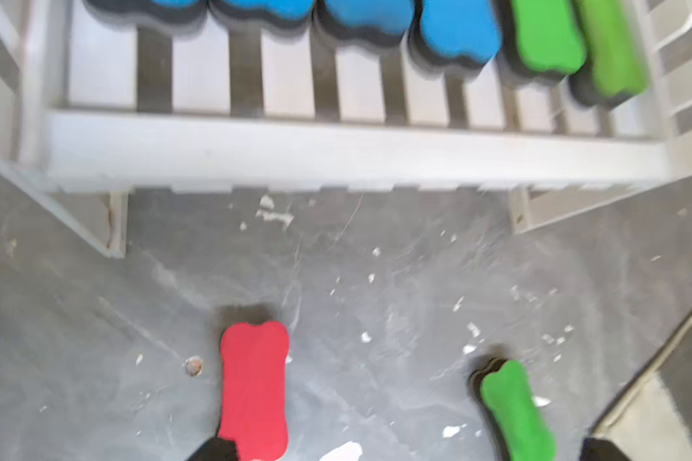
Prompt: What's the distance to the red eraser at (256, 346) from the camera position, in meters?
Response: 0.252 m.

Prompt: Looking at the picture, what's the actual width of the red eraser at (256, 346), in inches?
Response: 1.3 in.

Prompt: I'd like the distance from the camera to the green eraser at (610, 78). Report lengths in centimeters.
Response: 22.0 cm.

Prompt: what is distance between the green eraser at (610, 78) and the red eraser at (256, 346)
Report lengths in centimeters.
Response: 23.4 cm.

